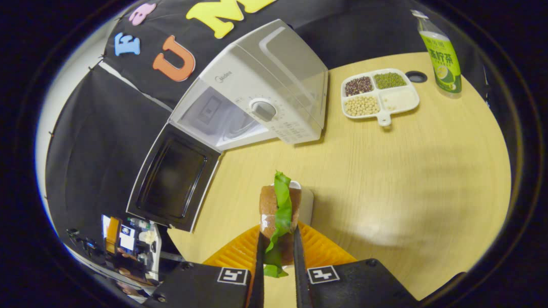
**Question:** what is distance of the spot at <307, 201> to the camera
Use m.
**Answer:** 0.225 m

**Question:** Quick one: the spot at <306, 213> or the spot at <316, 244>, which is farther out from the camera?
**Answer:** the spot at <306, 213>

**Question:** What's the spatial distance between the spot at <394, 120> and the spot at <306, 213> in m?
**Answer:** 0.228 m

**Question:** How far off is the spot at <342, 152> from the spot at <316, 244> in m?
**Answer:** 0.198 m

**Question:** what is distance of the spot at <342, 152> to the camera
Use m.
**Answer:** 0.258 m

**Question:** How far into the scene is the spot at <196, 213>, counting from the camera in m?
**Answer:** 0.474 m

